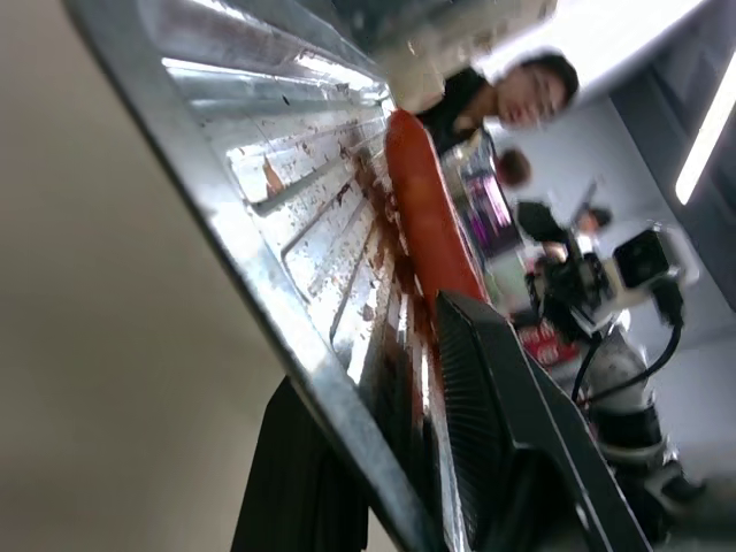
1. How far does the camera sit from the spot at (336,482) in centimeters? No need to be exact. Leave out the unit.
6
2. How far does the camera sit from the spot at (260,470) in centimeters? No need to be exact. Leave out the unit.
6
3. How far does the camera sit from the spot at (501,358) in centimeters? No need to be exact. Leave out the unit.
7
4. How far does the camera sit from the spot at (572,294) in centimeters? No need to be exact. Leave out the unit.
35
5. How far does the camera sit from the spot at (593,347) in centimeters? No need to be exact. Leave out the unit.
36
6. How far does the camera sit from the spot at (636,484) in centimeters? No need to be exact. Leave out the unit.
38
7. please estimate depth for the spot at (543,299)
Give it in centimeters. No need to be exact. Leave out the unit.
37
